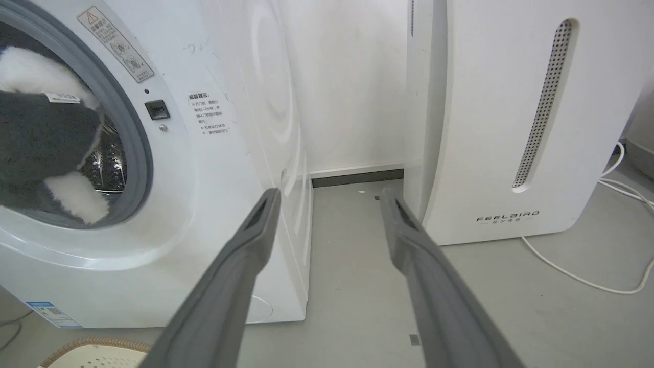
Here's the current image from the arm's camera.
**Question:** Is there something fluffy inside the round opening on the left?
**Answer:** Yes, grey and white fluffy items.

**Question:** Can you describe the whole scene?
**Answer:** A white washing machine with fluffy grey and white items in its drum stands on the left, and a white appliance with a long perforated slot stands on the right. Two grey gripper fingers reach in from the bottom over a grey floor. Part of a woven-looking basket shows at the bottom left, and white cables lie on the floor at the right.

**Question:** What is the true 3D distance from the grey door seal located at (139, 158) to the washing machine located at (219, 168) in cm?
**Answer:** 11.3

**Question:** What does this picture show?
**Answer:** A two-fingered gripper points at the gap between a white front-loading washing machine and another white appliance on a grey floor.

